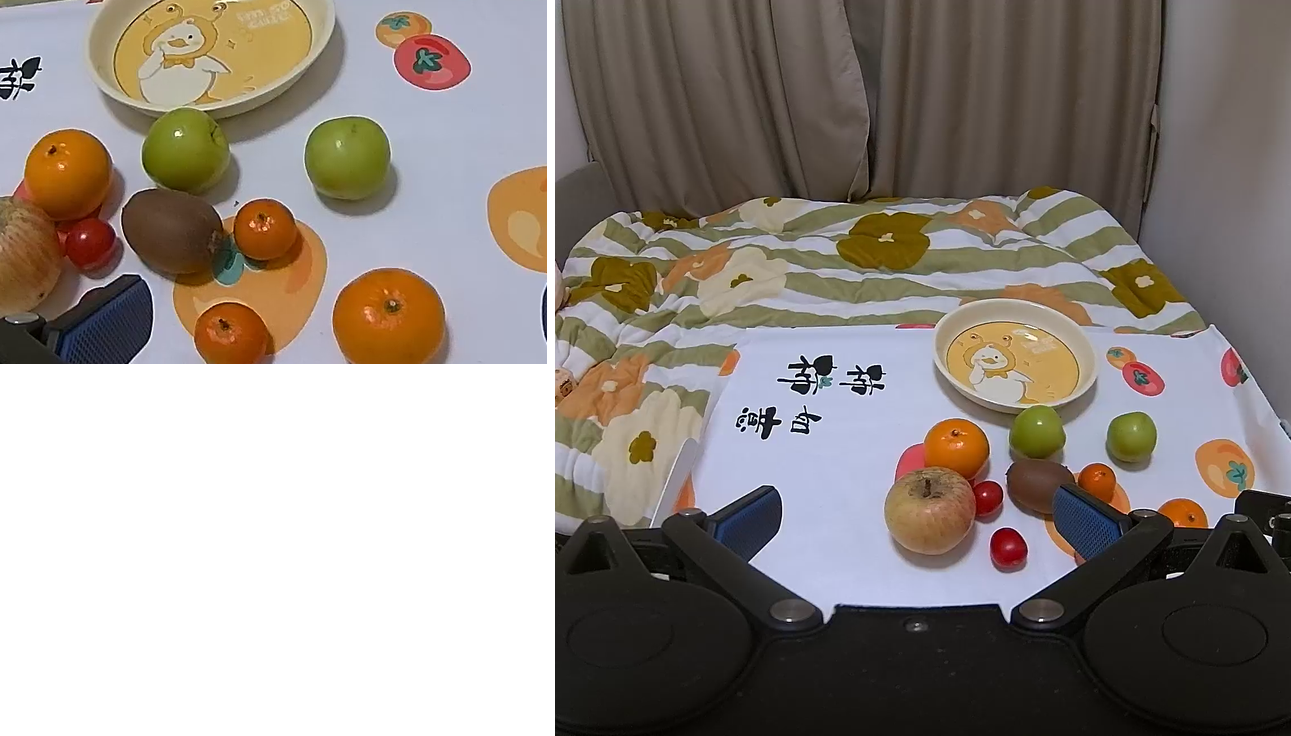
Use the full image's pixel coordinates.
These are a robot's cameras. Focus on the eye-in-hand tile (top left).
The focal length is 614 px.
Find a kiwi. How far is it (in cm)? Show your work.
Location: (172, 229)
Endpoints: (160, 275), (185, 193)
Apparent size = sqrt((185 - 160)**2 + (275 - 193)**2) = 86 px
True size ~ 5.1 cm
Distance = focal length * true size / apparent size = 614 * 5.1 / 86 = 36.4 cm
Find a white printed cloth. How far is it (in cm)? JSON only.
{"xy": [496, 141], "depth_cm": 41.9}
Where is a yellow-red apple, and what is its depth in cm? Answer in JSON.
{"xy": [3, 253], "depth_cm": 29.8}
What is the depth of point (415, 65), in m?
0.471
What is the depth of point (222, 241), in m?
0.353
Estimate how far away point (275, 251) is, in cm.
35.0
